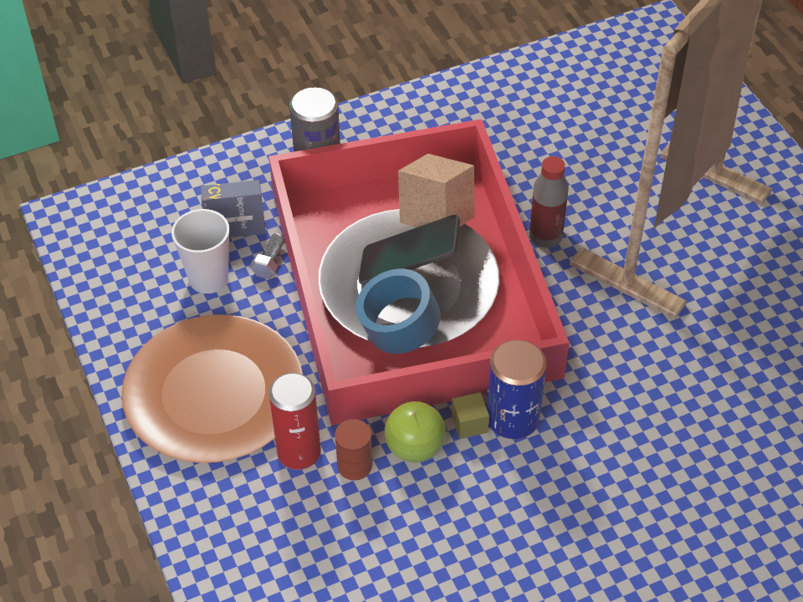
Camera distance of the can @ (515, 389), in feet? 5.5 feet
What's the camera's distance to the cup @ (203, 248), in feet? 6.3 feet
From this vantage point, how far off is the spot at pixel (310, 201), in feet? 6.6 feet
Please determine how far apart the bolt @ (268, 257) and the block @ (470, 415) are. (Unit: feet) 1.2 feet
